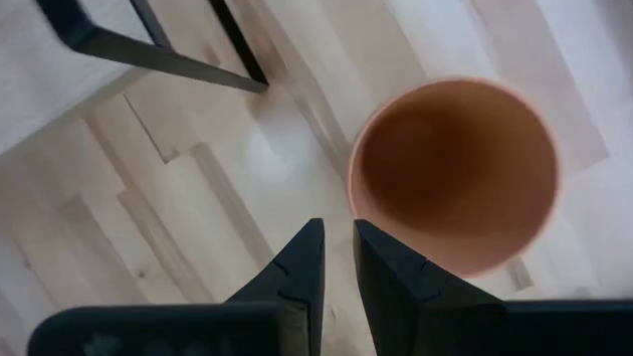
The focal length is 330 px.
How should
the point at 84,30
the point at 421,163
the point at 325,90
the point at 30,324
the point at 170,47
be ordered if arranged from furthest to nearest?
the point at 30,324
the point at 325,90
the point at 421,163
the point at 170,47
the point at 84,30

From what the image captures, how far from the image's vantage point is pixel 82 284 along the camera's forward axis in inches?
12.20

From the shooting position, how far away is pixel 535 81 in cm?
24.2

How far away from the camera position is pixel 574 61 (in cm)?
23.7

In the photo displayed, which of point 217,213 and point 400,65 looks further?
point 217,213

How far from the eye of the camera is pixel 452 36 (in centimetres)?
24.3

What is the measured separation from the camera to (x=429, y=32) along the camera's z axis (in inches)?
9.61

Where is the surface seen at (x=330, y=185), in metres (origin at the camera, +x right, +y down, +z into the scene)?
(0.011, 0.006, 0.269)

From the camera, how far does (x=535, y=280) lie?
266 mm

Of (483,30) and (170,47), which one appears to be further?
(483,30)

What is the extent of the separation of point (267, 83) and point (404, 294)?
0.736 ft

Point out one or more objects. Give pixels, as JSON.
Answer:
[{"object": "orange-terracotta cup", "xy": [452, 173]}]

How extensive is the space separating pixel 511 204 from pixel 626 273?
0.645ft

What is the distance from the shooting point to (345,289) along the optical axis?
0.926 feet

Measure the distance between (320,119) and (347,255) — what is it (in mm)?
117

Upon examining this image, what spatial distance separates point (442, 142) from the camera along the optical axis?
0.730 ft

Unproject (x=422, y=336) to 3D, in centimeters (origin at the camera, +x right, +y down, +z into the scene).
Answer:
(2.0, 2.9, 6.0)
